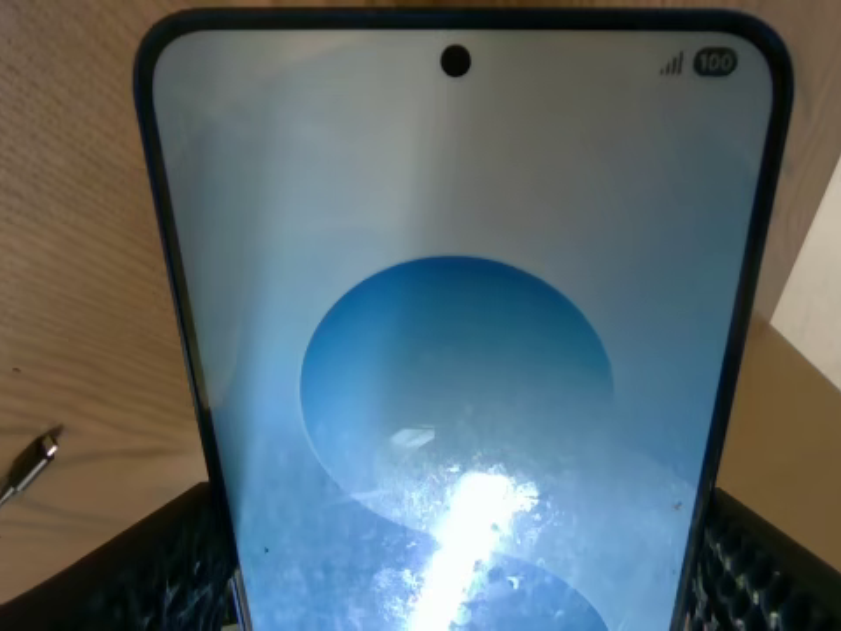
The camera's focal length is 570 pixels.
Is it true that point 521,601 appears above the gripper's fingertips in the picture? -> no
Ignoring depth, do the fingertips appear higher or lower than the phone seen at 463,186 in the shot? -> lower
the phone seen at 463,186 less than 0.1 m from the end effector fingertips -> yes
